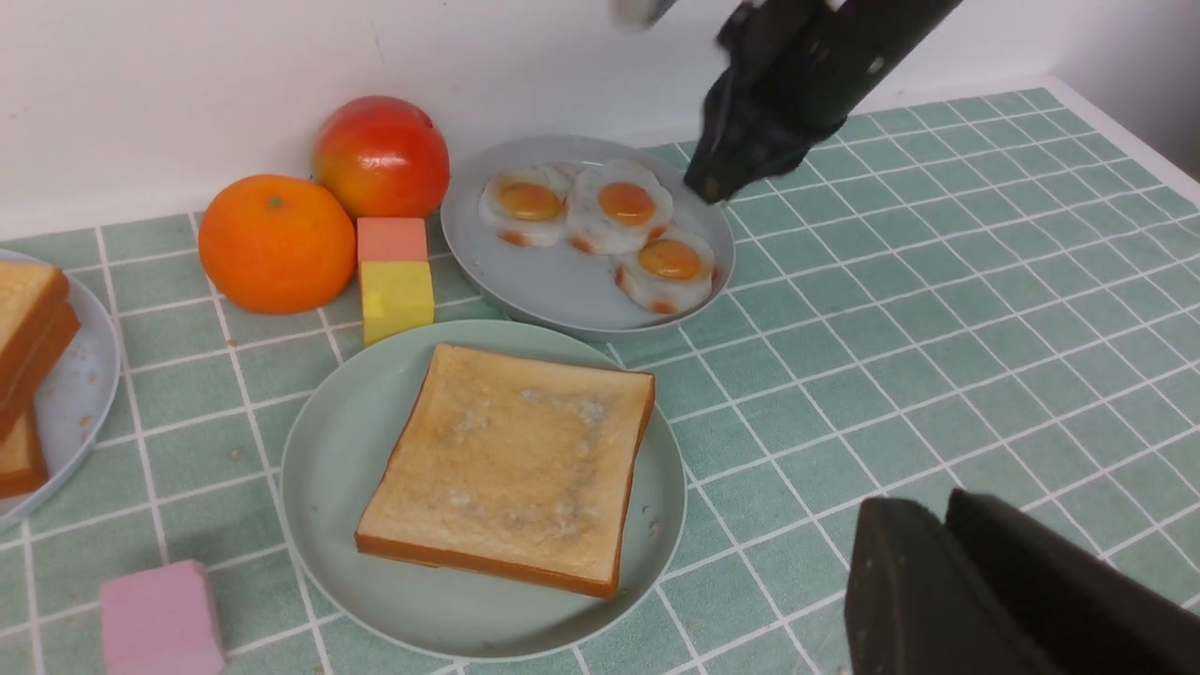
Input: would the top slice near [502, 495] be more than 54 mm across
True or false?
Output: True.
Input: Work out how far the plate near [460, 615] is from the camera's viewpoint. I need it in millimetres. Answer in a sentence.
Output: In this image, the depth of the plate near [460, 615] is roughly 357 mm.
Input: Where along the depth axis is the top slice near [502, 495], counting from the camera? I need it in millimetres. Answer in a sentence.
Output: In this image, the depth of the top slice near [502, 495] is roughly 365 mm.
